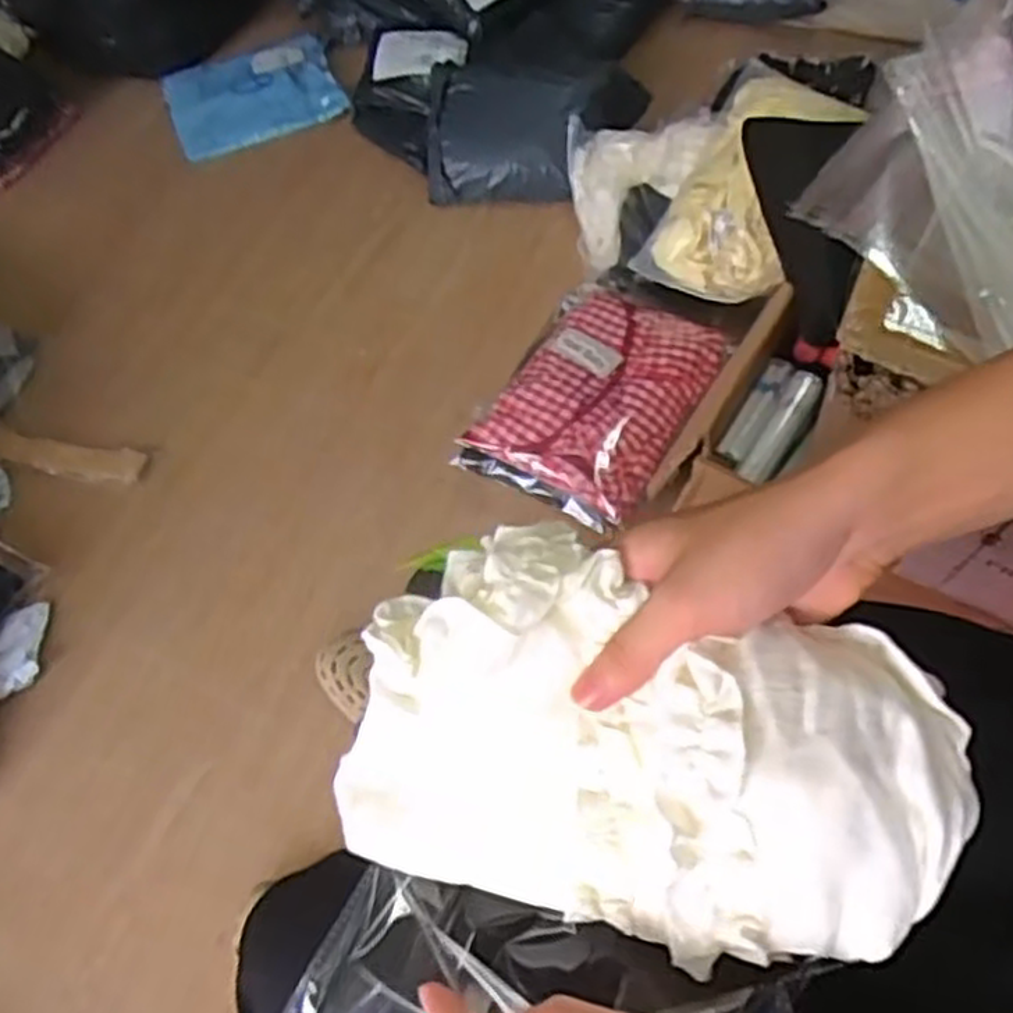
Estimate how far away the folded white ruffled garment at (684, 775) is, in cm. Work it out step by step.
Endpoints: (361, 636), (966, 845)
Physical size ≈ 25.3 cm
Size in the image = √((966 - 361)² + (845 - 636)²) = 640 px
Focal length ≈ 940 px
Distance from the camera = focal length × physical size / size in the image = 940 × 25.3 / 640 = 37.2 cm
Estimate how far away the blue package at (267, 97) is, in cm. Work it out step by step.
Endpoints: (171, 124), (333, 73)
Physical size ≈ 27.6 cm
Size in the image = √((333 - 171)² + (124 - 73)²) = 170 px
Distance from the camera = focal length × physical size / size in the image = 940 × 27.6 / 170 = 152.6 cm
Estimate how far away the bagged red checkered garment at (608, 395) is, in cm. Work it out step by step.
Endpoints: (647, 305), (532, 494)
Physical size ≈ 26.6 cm
Size in the image = √((647 - 532)² + (494 - 305)²) = 221 px
Distance from the camera = focal length × physical size / size in the image = 940 × 26.6 / 221 = 113.1 cm
